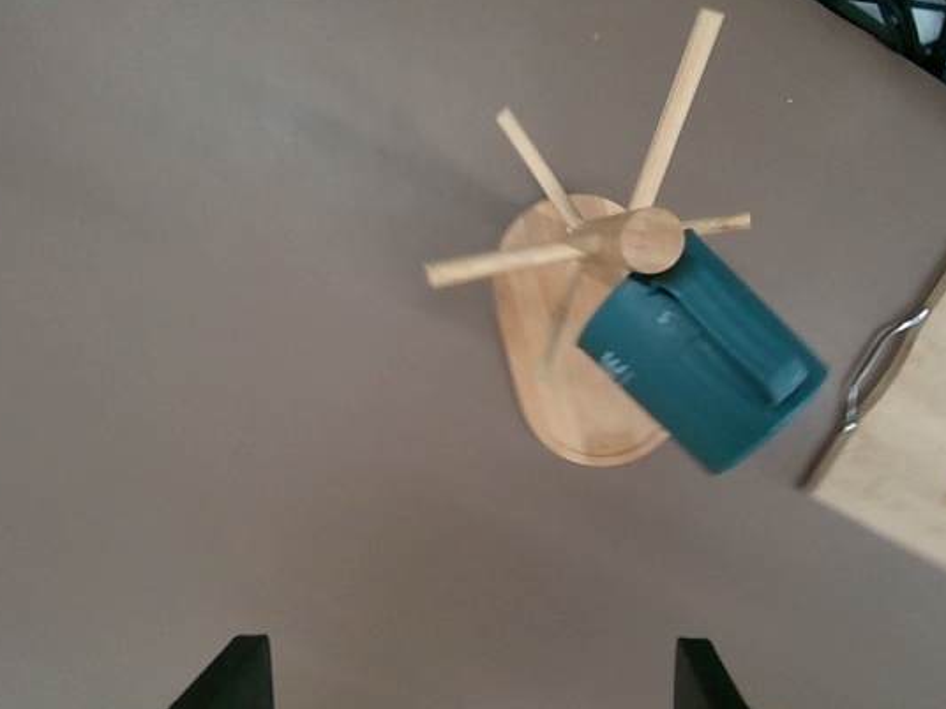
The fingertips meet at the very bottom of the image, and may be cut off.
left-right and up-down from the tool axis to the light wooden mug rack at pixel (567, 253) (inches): right 1.3 / up 4.8
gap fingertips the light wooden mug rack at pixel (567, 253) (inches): 7.6
